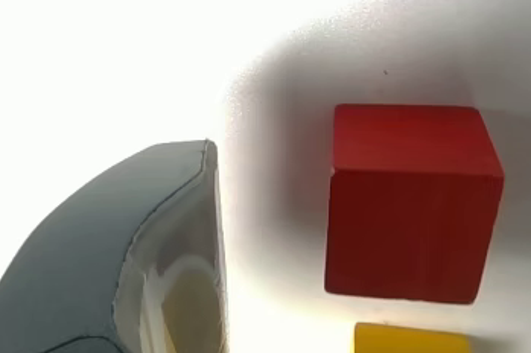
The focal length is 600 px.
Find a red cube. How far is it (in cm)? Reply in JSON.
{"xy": [417, 177], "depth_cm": 14.1}
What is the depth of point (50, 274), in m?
0.09
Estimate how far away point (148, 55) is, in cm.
17.9
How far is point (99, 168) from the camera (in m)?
0.20
